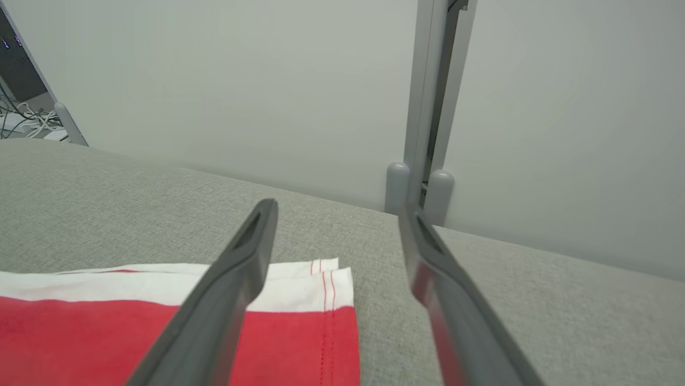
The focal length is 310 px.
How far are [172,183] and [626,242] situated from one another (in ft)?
1.955

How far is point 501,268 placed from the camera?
207 millimetres

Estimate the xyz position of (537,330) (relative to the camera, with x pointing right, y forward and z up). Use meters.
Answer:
(0.106, 0.165, -0.075)

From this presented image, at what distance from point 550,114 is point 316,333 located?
39.0 cm

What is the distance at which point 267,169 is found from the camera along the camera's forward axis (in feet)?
2.139

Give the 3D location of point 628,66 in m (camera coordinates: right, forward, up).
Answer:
(0.309, 0.320, 0.137)

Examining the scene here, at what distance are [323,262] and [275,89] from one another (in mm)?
403

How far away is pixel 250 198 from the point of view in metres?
0.278

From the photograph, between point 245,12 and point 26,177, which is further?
point 245,12

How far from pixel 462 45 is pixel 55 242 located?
1.492ft

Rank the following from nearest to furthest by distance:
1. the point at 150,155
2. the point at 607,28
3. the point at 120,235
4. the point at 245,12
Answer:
the point at 120,235, the point at 607,28, the point at 245,12, the point at 150,155

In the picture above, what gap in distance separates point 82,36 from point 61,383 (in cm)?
79.0

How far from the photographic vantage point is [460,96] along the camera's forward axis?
0.415m

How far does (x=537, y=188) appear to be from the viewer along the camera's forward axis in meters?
0.442

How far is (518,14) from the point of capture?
1.104 ft

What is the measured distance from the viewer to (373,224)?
24.6cm

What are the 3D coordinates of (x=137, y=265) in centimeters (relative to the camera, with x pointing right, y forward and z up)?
(-13.8, 20.4, -4.9)

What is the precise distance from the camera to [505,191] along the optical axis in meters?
0.468

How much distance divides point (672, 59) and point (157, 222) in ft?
1.698

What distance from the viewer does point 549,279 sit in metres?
0.199

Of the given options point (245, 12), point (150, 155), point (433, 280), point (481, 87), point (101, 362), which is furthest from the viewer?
point (150, 155)

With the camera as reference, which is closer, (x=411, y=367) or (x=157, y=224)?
(x=411, y=367)

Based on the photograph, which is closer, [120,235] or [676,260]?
[120,235]
